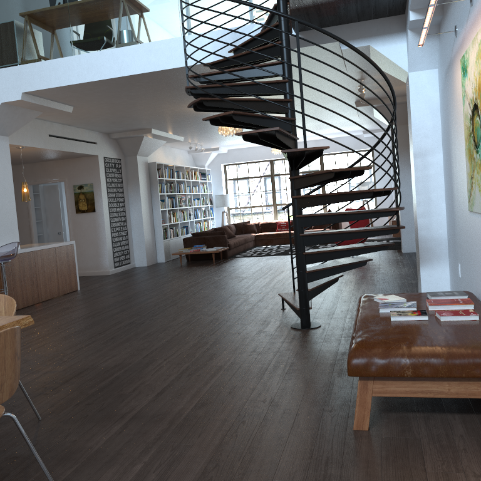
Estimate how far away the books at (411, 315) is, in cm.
357.7
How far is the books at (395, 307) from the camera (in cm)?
384.6
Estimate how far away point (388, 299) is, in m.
4.151
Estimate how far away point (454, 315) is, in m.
3.453
